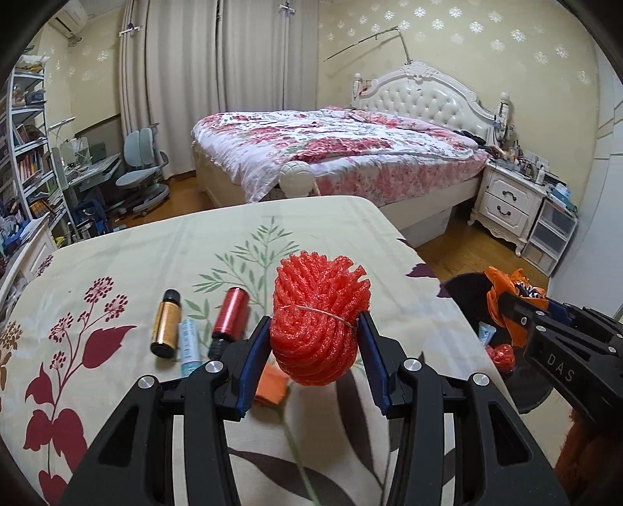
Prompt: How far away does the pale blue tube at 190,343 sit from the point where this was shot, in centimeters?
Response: about 17.6 cm

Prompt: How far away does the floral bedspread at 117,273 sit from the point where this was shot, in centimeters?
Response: about 26.0 cm

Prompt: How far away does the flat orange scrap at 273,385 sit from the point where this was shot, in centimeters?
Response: about 15.0 cm

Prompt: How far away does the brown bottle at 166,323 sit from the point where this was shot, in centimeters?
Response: about 17.9 cm

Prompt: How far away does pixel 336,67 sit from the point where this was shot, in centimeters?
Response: about 245.8 cm

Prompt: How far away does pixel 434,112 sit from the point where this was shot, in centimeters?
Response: about 174.7 cm

